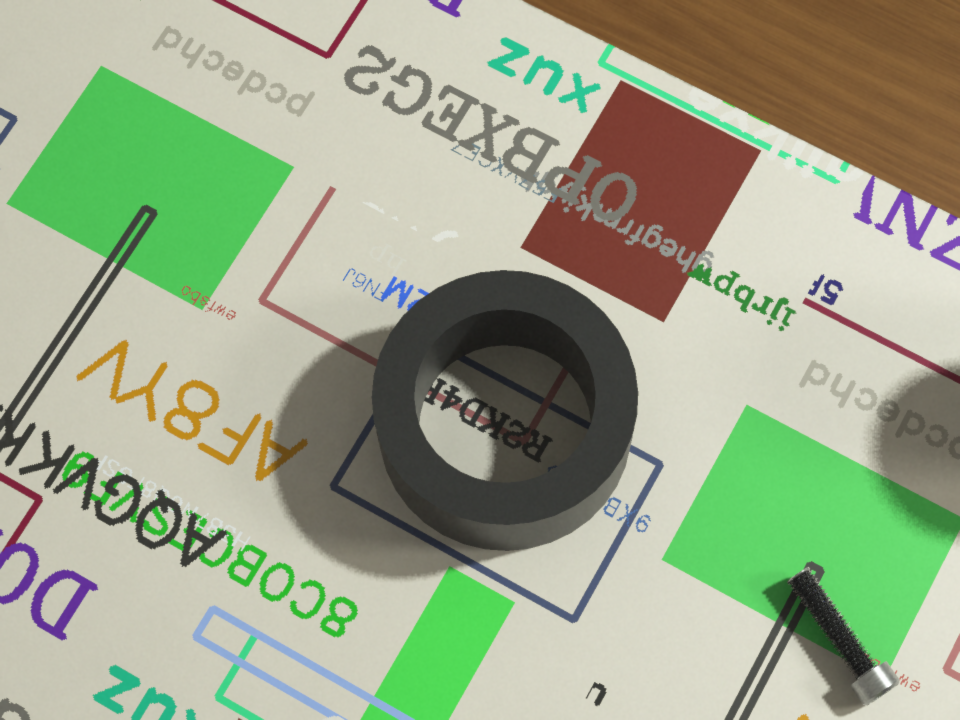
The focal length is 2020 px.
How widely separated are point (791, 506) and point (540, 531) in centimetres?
11.4

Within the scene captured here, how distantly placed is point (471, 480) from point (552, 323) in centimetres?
7.7

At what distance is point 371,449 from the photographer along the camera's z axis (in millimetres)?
890

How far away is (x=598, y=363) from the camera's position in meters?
0.850

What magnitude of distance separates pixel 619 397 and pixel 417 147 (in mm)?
169

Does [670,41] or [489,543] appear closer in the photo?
[489,543]

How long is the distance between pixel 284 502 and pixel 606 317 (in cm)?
16.3

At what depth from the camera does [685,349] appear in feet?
2.960

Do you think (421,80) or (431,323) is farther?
(421,80)

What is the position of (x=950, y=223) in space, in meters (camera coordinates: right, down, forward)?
(0.214, -0.062, 0.919)

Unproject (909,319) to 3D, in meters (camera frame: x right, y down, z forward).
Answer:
(0.193, -0.018, 0.905)

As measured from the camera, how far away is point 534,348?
2.953 feet

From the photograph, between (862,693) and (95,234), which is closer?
(862,693)

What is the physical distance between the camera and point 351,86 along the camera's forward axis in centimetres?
94.5

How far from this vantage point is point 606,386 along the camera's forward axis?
2.779 ft

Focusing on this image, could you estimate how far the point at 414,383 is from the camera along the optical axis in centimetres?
84.8

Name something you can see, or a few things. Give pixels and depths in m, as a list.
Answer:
- bolt (844, 640): 0.848 m

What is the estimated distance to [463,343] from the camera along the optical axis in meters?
0.886
